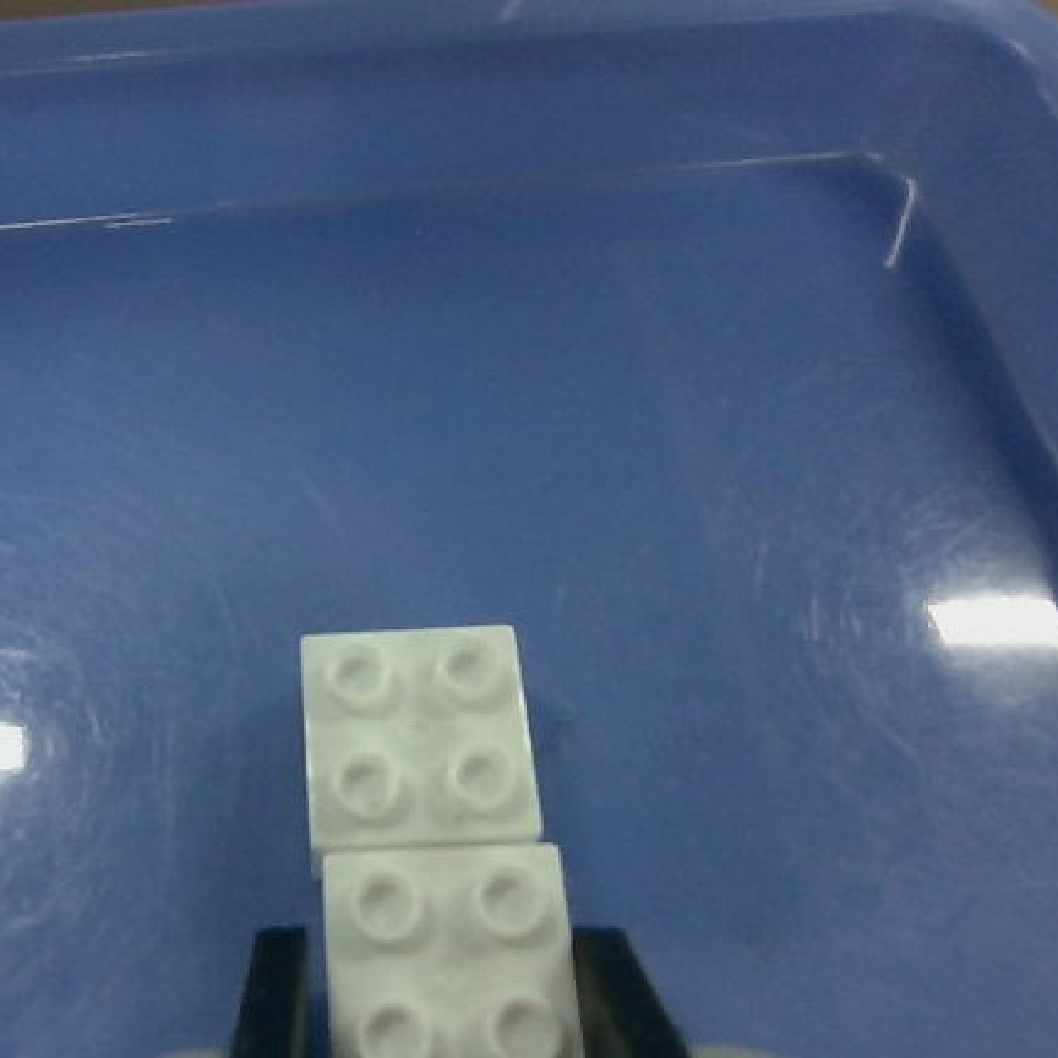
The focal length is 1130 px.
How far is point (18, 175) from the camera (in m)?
0.22
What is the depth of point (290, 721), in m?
0.18
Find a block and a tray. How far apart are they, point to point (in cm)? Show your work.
Block: at (451, 956), depth ≈ 14.2 cm
Tray: at (86, 361), depth ≈ 21.3 cm
Difference across the image ≈ 10.9 cm
Depth difference = 21.3 - 14.2 = 7.1 cm
Distance = √(difference across the image² + depth difference²) = √(10.9² + 7.1²) = 13.0 cm
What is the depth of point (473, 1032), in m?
0.14
